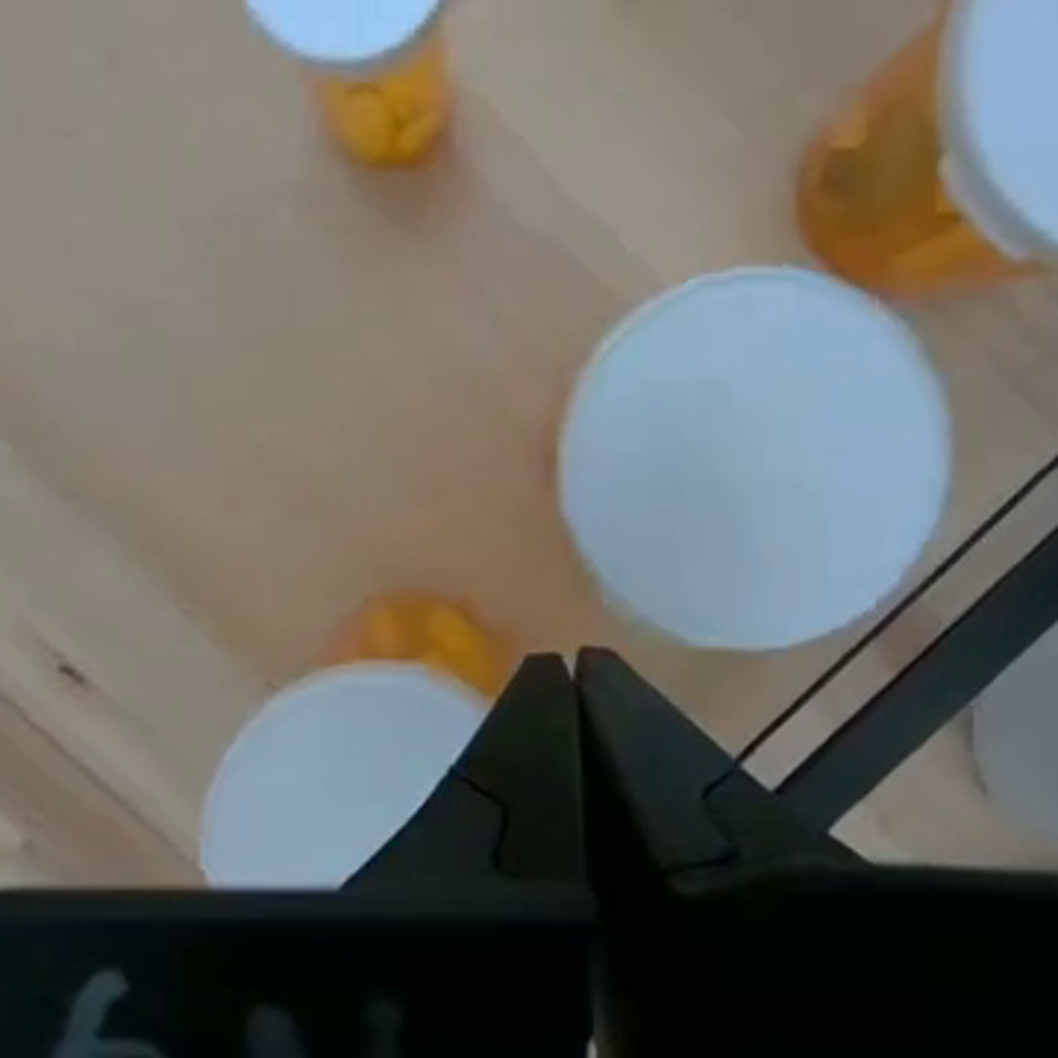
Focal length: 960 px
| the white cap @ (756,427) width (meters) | 0.044 |
